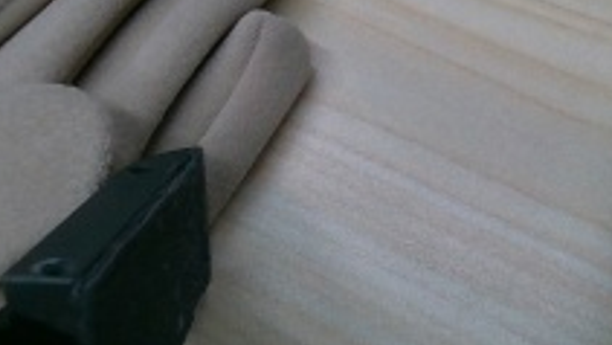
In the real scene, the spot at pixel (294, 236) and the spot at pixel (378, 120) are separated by 3 cm, point to point.
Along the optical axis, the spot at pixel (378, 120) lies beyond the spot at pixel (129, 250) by 5 cm.
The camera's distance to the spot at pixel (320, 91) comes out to 12 cm.
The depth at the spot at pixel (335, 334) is 10 cm.
